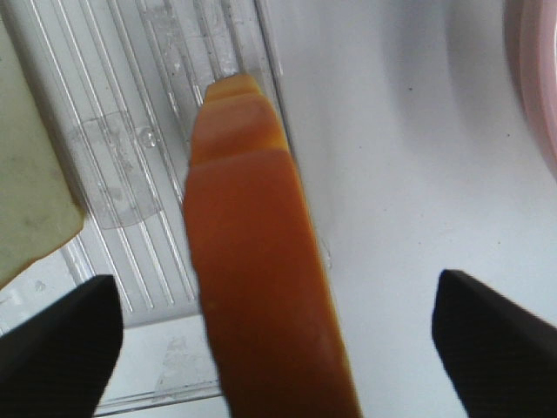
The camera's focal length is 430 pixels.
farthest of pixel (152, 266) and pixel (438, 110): pixel (152, 266)
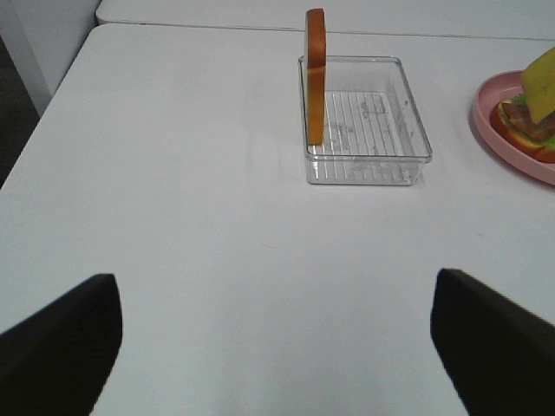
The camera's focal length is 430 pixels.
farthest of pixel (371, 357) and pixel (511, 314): pixel (371, 357)
